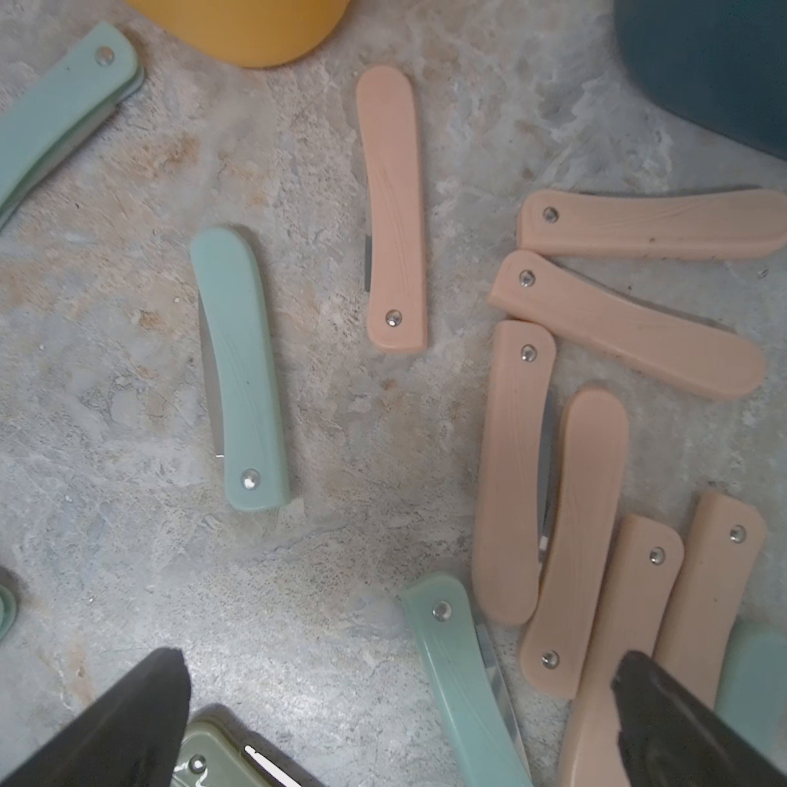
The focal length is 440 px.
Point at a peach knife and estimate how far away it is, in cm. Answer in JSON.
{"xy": [731, 225], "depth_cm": 16.1}
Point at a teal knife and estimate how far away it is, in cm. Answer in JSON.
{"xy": [80, 91], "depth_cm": 17.1}
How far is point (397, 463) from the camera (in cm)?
16.7
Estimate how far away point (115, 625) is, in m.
0.16
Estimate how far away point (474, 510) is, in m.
0.16
